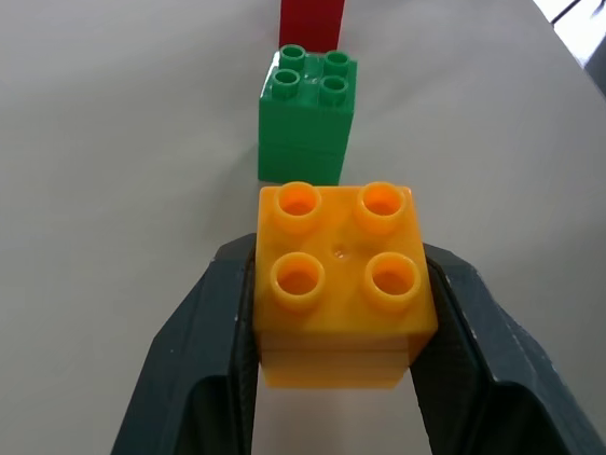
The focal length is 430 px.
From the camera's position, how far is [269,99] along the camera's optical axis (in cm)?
14.8

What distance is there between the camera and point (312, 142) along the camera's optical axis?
159 mm

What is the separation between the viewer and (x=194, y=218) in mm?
157

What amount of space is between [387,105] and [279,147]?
0.230ft

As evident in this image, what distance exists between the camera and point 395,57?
0.748 ft

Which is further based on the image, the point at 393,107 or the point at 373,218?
the point at 393,107

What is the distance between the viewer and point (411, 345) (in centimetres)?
7.7

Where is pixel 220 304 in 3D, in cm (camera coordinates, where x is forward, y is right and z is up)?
(6.8, -1.3, -1.2)

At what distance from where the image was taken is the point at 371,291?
0.073 m

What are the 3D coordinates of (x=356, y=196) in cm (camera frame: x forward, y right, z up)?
(8.7, 1.1, 0.6)

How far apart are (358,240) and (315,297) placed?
0.016m

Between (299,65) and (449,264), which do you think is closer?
(449,264)

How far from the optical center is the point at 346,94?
0.494 feet

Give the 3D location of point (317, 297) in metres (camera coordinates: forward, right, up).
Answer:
(0.073, 0.002, -0.012)

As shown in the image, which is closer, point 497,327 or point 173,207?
point 497,327

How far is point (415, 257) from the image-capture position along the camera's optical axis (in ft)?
0.260

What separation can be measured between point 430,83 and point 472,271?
0.539ft

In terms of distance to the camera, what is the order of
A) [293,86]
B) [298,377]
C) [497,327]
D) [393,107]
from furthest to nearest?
[393,107]
[293,86]
[298,377]
[497,327]

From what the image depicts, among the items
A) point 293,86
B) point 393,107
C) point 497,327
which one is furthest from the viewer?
point 393,107

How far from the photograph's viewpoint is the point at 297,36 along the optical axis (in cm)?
22.6

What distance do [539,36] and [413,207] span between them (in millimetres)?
240
